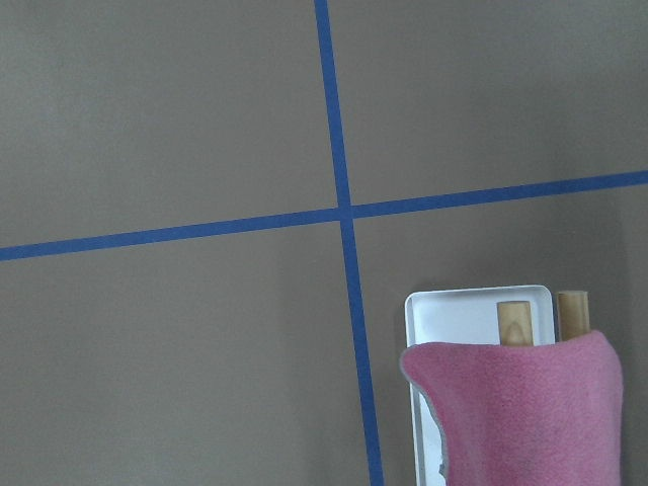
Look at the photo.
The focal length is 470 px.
Tell me how far into the scene the point at <270, 351> sits, measured from the camera. A rough figure will do.
In this image, the depth of the point at <270, 351> is roughly 14 inches.
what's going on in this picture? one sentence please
a pink cloth is draped over a white tray and a couple of wooden pieces on a grey surface marked with crossing blue lines.
Estimate how far from the lens the point at <456, 319> is. A rough figure will do.
From the viewpoint of this photo, the point at <456, 319> is 14 inches away.
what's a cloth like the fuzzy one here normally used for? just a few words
wiping and drying things
Depth to the point at <69, 365>, please. A rough figure will do.
The point at <69, 365> lies at roughly 15 inches from the camera.
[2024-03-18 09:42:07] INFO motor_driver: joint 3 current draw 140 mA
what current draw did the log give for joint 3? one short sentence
the log gave a current draw of 140 mA for joint 3.
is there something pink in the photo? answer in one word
yes
How far away from the viewer does the point at <105, 265> sit? A rough figure will do.
The distance between the lens and the point at <105, 265> is 15 inches.
